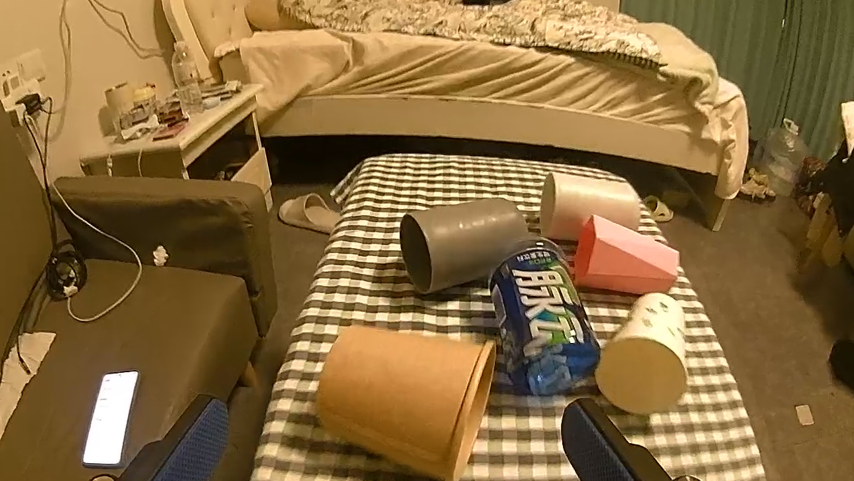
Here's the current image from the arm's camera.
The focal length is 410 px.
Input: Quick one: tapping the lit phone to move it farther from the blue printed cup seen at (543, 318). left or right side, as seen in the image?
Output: right
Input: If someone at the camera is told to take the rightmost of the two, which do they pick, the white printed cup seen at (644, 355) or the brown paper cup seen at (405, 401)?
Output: the white printed cup
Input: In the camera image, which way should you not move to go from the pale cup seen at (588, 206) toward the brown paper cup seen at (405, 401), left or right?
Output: right
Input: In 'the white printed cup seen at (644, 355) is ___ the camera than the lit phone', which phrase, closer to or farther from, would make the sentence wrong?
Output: farther from
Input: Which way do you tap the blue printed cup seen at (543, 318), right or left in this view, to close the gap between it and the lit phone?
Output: left
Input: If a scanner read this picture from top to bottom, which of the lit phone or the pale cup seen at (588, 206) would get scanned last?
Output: the lit phone
